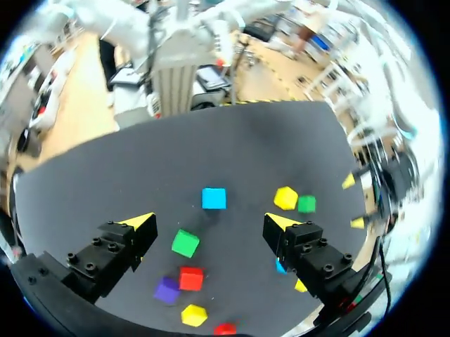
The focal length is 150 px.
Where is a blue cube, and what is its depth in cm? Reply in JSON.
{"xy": [213, 196], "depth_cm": 20.8}
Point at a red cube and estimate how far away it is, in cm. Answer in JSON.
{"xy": [191, 276], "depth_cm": 16.6}
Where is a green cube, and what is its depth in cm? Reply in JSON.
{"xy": [185, 243], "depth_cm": 18.0}
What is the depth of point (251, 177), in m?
0.266
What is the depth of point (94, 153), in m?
0.205
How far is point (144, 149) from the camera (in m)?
0.233
